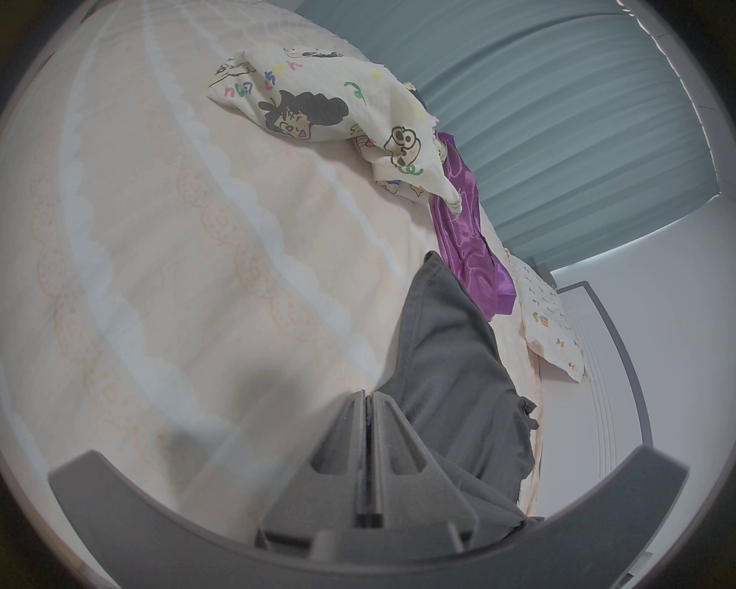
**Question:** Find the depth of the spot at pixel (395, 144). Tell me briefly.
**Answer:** In camera coordinates, the spot at pixel (395, 144) has a depth of 0.144 m.

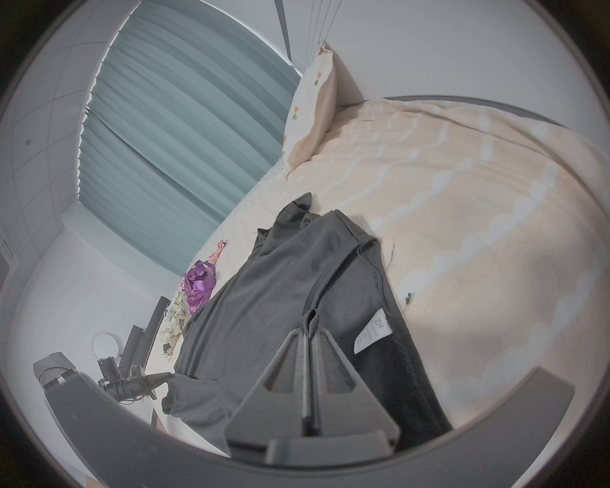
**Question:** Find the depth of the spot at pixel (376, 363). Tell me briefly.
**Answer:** In camera coordinates, the spot at pixel (376, 363) has a depth of 0.086 m.

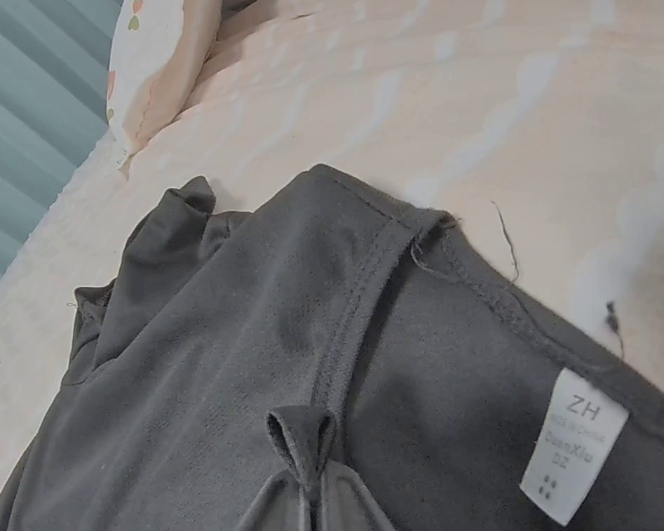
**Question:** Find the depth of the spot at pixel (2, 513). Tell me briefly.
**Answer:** In camera coordinates, the spot at pixel (2, 513) has a depth of 0.174 m.

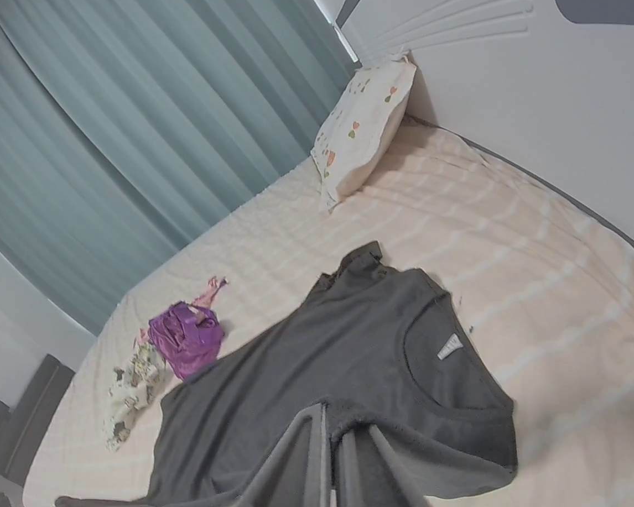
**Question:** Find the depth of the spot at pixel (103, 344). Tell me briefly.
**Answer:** In camera coordinates, the spot at pixel (103, 344) has a depth of 1.252 m.

